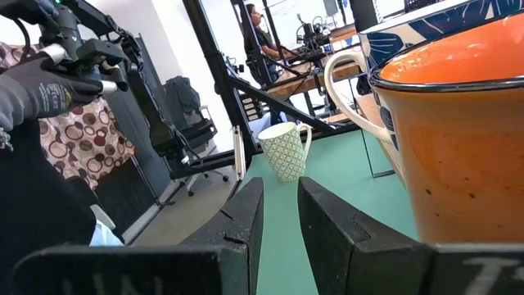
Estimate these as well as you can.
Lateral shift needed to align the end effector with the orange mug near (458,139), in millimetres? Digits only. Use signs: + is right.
+42
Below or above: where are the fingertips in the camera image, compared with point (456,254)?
above
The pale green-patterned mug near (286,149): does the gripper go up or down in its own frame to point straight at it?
down
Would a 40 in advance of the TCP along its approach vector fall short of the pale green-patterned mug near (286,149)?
no
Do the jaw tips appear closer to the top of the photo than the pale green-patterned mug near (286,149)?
no
